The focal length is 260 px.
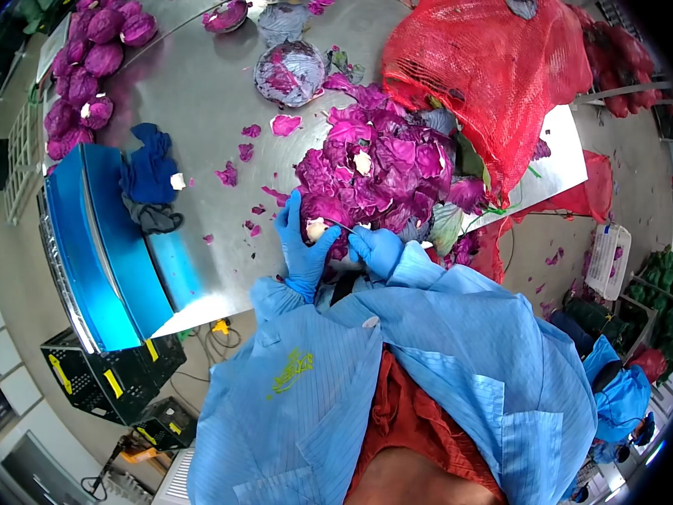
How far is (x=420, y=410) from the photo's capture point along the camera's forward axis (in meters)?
0.162

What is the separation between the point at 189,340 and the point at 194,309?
109.2cm

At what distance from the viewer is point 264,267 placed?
0.545 m

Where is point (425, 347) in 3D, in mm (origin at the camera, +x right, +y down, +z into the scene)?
(85, 88, 222)

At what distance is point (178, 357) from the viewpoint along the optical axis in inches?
40.33

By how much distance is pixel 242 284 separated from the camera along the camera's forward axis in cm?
54.8

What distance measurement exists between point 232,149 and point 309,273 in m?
0.320

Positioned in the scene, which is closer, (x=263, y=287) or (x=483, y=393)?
(x=483, y=393)

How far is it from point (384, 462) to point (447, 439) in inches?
2.03

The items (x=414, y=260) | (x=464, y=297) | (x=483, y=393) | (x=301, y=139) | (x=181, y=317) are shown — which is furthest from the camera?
(x=181, y=317)

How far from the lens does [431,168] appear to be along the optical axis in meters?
0.441

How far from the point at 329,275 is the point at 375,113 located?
0.359m

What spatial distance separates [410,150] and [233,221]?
1.278 feet

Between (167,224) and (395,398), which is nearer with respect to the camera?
(395,398)

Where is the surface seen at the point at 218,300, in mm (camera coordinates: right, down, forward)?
(-275, 112, 553)

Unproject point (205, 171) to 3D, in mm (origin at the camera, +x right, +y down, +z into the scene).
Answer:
(-287, -182, 500)

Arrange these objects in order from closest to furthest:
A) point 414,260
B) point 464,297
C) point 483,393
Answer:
point 483,393 → point 464,297 → point 414,260

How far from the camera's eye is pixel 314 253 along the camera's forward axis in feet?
1.368

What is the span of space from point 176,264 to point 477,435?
64.7 centimetres

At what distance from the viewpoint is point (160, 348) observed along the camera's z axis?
936 millimetres

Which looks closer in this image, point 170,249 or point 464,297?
point 464,297

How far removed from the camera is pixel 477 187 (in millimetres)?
464

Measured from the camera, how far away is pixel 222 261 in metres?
0.539
